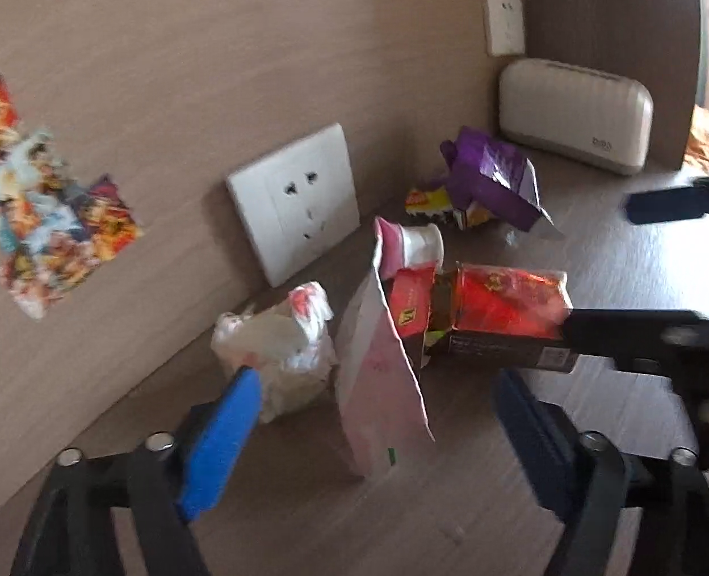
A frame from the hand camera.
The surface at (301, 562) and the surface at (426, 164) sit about 31cm from each other.
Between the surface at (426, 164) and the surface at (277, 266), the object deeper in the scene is the surface at (426, 164).
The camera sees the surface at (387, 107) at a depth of 24cm.
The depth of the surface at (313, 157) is 21cm.
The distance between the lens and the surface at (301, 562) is 11cm.
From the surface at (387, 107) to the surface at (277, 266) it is 14cm.
